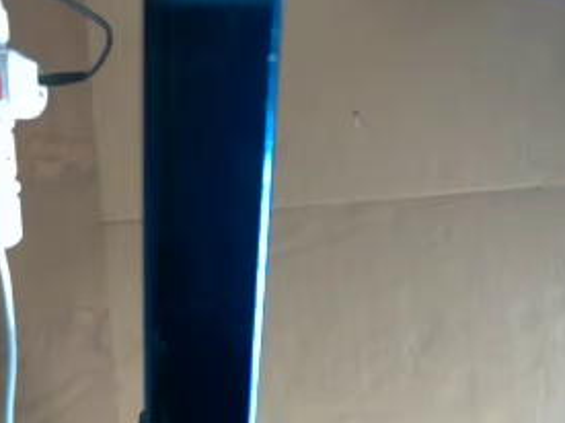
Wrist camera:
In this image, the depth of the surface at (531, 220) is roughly 91.6 centimeters.
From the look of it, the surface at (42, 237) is 67.6 centimeters from the camera.
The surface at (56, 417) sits 67.5 centimeters from the camera.
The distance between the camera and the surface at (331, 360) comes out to 94.3 centimeters.
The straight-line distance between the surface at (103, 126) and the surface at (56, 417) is 43.9 centimeters.
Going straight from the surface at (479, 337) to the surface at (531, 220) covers 16.9 centimeters.
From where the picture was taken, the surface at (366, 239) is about 92.8 centimeters away.
